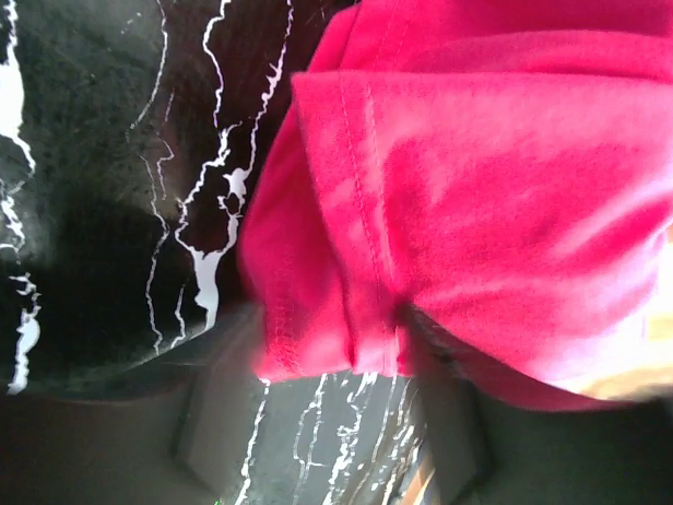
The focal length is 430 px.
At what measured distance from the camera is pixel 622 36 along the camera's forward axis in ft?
0.369

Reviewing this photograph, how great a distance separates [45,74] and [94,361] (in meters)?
0.073

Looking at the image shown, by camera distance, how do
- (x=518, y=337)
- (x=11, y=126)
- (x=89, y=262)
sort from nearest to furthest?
(x=11, y=126) < (x=89, y=262) < (x=518, y=337)

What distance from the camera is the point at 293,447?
0.213 meters

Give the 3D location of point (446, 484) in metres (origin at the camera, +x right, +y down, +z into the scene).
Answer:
(0.024, 0.051, 0.093)

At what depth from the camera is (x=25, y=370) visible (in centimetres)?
10.3

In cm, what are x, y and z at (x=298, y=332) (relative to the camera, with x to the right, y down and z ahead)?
(-1.2, 2.6, 14.0)

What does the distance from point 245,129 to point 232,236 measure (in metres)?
0.036

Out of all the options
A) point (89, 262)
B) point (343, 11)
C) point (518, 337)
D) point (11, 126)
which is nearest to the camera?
point (11, 126)

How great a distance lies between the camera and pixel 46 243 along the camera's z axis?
0.100 m

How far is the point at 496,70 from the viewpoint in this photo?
0.126 m

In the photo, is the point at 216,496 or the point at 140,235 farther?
the point at 140,235

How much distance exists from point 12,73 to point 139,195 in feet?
0.124

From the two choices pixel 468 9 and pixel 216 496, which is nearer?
pixel 216 496

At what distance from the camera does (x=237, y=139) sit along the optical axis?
137 mm

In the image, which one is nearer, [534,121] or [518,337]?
[534,121]

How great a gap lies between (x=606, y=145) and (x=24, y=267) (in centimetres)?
15.0

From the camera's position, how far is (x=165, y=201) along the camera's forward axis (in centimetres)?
12.2

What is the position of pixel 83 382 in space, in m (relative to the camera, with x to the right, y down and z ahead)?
(-0.070, 0.036, 0.116)

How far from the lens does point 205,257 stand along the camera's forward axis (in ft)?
0.456

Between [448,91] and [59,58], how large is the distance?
0.305ft

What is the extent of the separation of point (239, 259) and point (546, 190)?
0.323 feet

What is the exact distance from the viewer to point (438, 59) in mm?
139
